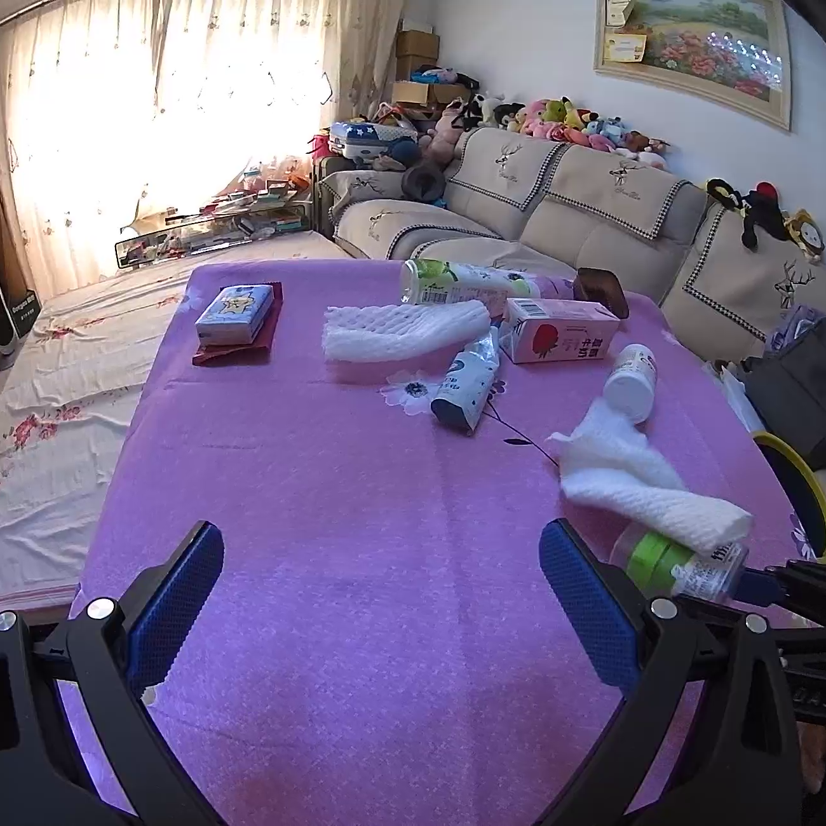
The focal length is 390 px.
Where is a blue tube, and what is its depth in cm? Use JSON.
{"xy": [466, 385], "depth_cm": 27.1}
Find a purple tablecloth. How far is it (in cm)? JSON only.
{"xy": [380, 509], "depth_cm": 21.9}
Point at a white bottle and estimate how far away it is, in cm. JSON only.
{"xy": [631, 382], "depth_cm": 25.9}
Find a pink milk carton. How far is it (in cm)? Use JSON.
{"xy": [561, 331], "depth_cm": 32.2}
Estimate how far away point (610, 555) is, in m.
0.195
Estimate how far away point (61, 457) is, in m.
0.859
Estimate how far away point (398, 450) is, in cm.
25.2
